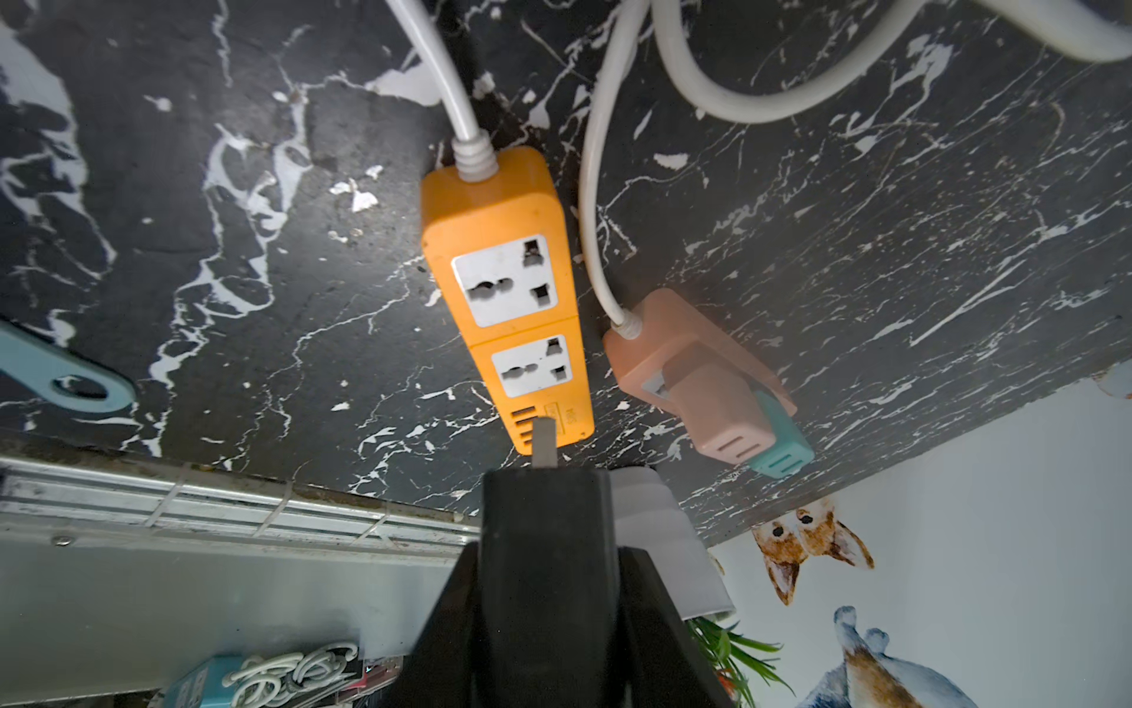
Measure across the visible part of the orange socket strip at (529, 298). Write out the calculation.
Real size ≈ 4.8 cm
Endpoints: (455, 320), (573, 286)
Size in pixels = √((573 - 455)² + (320 - 286)²) = 123 px
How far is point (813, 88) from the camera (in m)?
0.127
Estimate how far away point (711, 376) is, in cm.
18.6
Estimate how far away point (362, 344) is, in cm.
19.5
